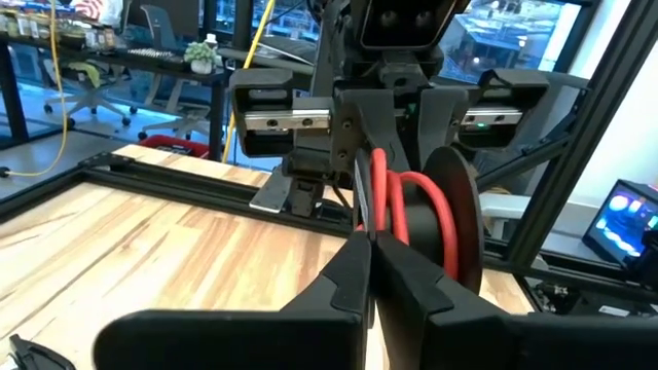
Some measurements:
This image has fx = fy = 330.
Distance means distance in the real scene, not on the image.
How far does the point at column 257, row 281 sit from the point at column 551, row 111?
1109 millimeters.
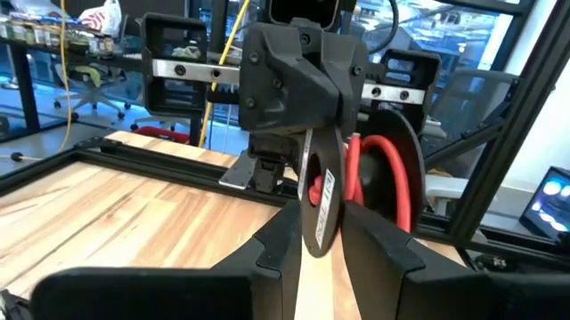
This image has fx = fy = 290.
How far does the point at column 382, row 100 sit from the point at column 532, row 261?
530 millimeters.
